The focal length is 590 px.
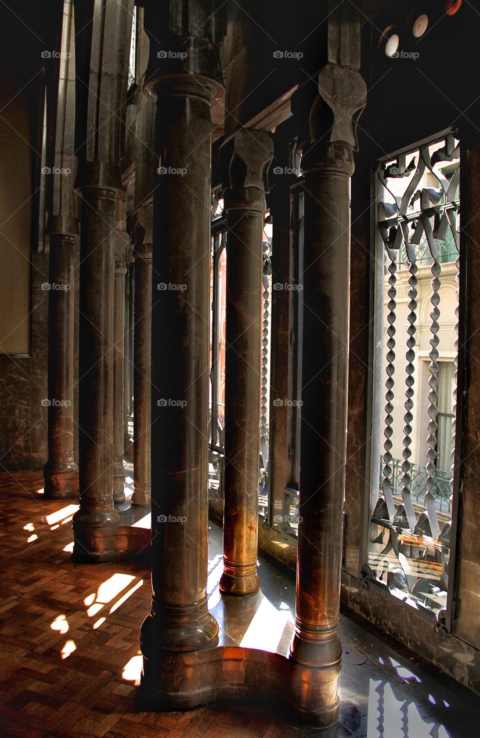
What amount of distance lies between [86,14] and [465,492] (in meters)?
4.74

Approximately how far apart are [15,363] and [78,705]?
7165 millimetres

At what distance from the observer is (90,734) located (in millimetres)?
2656

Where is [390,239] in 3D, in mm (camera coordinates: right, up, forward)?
(930, 800, 3633)

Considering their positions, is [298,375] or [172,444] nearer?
[172,444]

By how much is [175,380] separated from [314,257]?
2.88 ft

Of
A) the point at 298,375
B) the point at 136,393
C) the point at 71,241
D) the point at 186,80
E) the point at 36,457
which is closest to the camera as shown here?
the point at 186,80

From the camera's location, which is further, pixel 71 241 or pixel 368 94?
pixel 71 241

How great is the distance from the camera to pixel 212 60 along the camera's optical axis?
2.81 m

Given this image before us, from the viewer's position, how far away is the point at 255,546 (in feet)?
12.3

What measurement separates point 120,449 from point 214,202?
3.09 metres

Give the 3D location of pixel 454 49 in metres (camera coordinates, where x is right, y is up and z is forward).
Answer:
(1.09, 1.63, 3.00)

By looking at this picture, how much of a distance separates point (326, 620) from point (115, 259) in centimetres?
517

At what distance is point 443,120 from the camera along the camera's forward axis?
124 inches

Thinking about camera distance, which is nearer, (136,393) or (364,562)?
(364,562)

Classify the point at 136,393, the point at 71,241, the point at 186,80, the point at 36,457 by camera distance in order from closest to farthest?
the point at 186,80
the point at 136,393
the point at 71,241
the point at 36,457

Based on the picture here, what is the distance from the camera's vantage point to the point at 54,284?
673 centimetres

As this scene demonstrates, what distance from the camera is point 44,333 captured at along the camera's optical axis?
9451 mm

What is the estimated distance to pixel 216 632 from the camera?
2982 millimetres

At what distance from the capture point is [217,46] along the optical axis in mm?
2881

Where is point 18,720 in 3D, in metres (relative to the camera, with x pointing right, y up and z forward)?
(-1.04, -1.65, 2.76)

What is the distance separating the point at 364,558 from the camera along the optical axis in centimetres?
371

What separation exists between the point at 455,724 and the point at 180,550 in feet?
4.81
